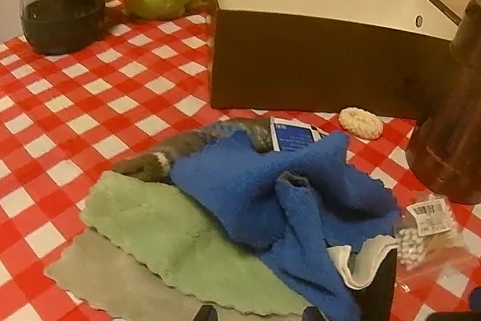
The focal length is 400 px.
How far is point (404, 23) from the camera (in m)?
0.60
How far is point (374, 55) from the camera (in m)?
0.39
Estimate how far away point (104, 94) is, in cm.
43.1
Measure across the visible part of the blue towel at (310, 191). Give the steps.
Physical span ≈ 9.8 cm
Opposite edges: (258, 255), (346, 150)
Apparent span = √((346 − 258)² + (255 − 150)²) = 137 px
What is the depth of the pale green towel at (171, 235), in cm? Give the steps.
Physical span ≈ 15.9 cm
Opposite edges: (98, 181), (279, 315)
Apparent span = √((279 − 98)² + (315 − 181)²) = 225 px
Depth = focal length × physical span ÷ apparent span = 400 × 15.9 ÷ 225 = 28.3 cm
